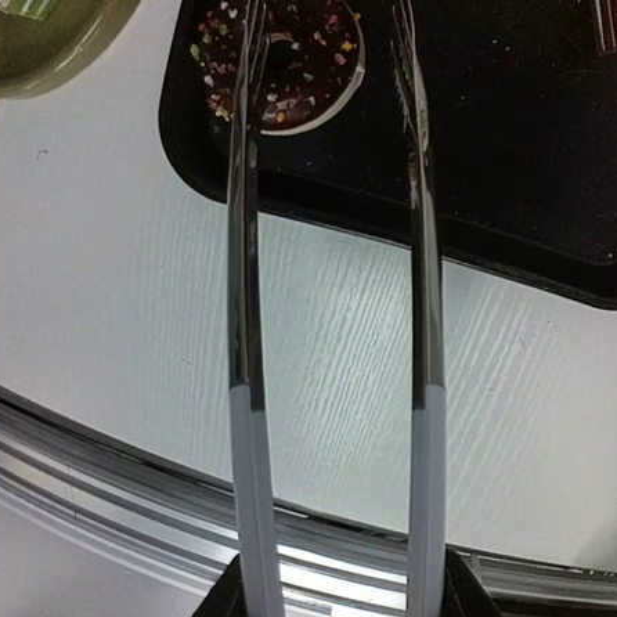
To line up sideways with the chocolate doughnut near (x=314, y=68), should the gripper move to the left or to the right?
Answer:
Left.
The chocolate doughnut near (x=314, y=68) is the target. Which way does the black tray near (x=576, y=158) have to move in the image to reach it, right or left?
Answer:
Left.
